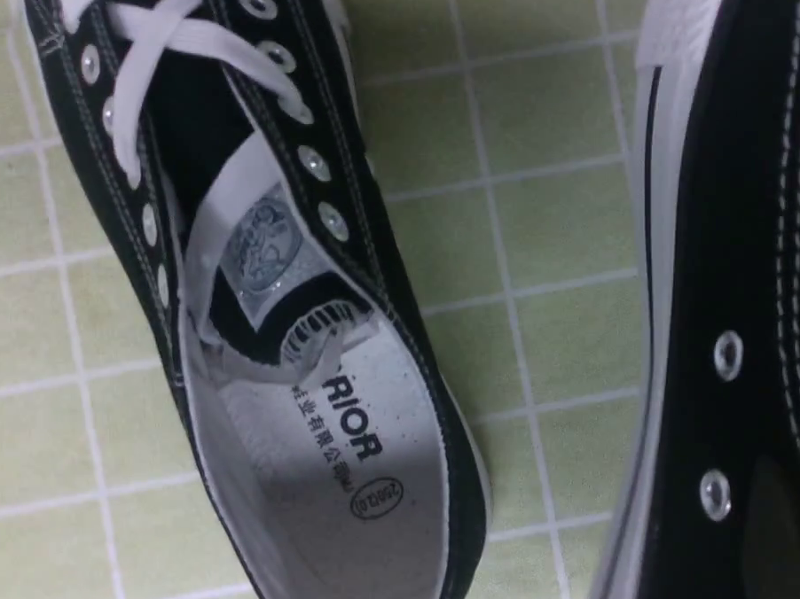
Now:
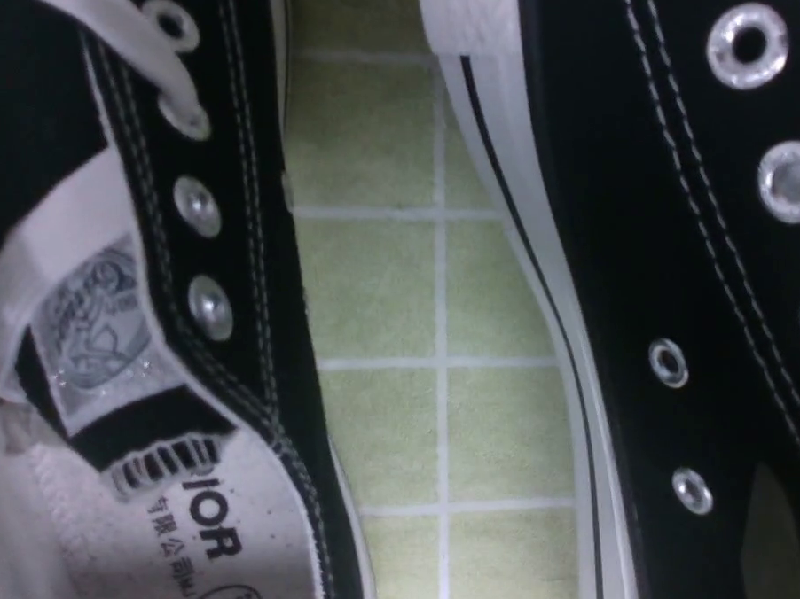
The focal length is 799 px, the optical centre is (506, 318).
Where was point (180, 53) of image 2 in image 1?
[286, 73]
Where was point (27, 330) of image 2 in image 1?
[218, 270]
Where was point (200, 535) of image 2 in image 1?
[350, 443]
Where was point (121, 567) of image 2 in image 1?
[296, 476]
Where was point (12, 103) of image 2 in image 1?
[189, 121]
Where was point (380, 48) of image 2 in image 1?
[422, 66]
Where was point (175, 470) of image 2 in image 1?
[328, 323]
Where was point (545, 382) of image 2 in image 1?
[593, 296]
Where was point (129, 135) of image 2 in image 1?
[265, 120]
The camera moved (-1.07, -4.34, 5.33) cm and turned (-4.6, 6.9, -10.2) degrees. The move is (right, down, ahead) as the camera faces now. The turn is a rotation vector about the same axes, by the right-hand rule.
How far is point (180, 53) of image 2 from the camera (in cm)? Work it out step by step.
Same point in image 1: (286, 73)
Lens distortion: small
Without the rotation = (286, 73) rotated by (4.6, -6.9, 10.2) degrees = (227, -57)
Parallax in y = -57 - 53 = -110 px
Pixels from centre = -57 - 318 = -375 px
Depth = (focal length × move down - pixels from centre × move ahead) / parallax = (799 × (-4.34) - (-375) × 5.33) / (-110) = (-3467.66 - (-1998.75)) / (-110) = -1468.91 / (-110) = 13.4 cm
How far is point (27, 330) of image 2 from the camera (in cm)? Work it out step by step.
Same point in image 1: (218, 270)
Lens distortion: small
Without the rotation = (218, 270) rotated by (4.6, -6.9, 10.2) degrees = (120, 139)
Parallax in y = 139 - 330 = -191 px
Pixels from centre = 139 - 318 = -179 px
Depth = (focal length × move down - pixels from centre × move ahead) / parallax = (799 × (-4.34) - (-179) × 5.33) / (-191) = (-3467.66 - (-954.07)) / (-191) = -2513.59 / (-191) = 13.2 cm
